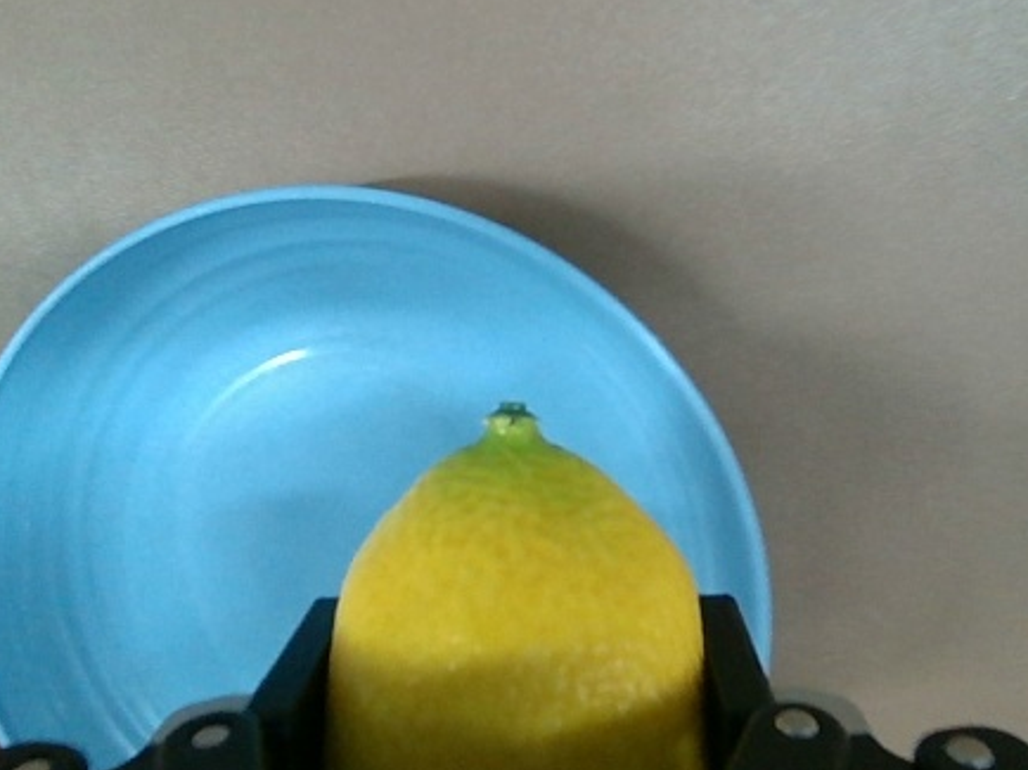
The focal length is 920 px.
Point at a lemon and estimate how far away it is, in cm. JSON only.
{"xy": [515, 662], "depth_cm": 12.0}
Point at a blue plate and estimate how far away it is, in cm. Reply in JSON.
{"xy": [197, 425], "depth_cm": 23.4}
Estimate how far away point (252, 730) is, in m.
0.11
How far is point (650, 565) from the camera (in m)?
0.14
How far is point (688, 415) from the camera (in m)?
0.20
